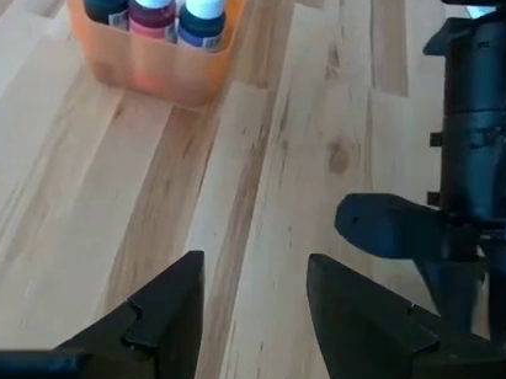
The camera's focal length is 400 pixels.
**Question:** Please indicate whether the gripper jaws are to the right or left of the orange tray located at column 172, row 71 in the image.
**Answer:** right

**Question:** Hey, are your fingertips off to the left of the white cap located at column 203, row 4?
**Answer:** no

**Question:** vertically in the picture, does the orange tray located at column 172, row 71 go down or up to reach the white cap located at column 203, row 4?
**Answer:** up

